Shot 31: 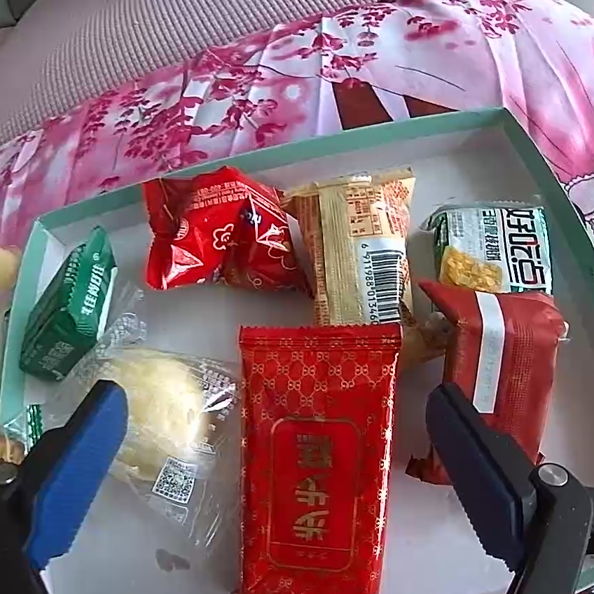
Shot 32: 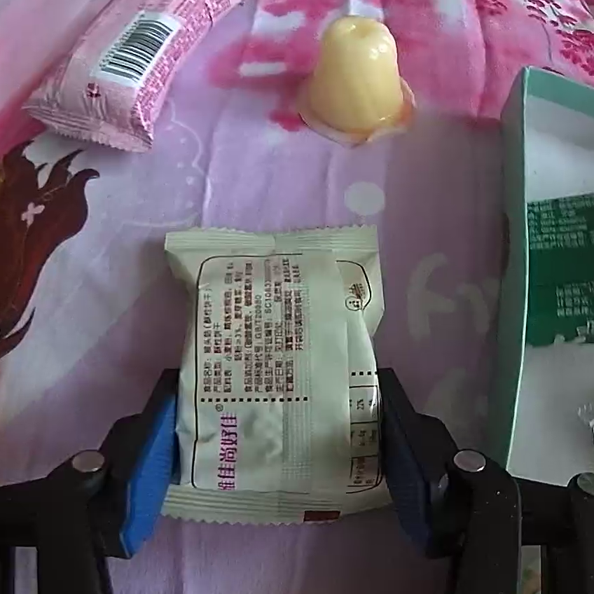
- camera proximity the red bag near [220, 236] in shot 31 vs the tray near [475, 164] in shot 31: the red bag
